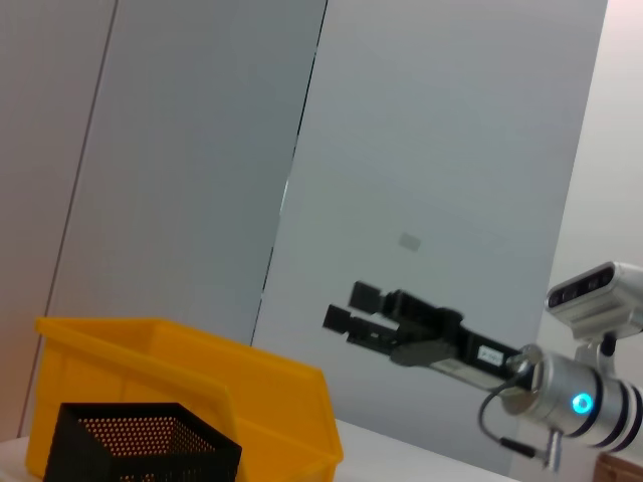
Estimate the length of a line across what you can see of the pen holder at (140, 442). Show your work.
True size ≈ 9.3 cm
Edges: (51, 442), (235, 442)
Size in the image = 235 - 51 = 184 px
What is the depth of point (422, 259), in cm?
88.7
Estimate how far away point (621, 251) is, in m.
2.318
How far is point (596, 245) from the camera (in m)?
2.328
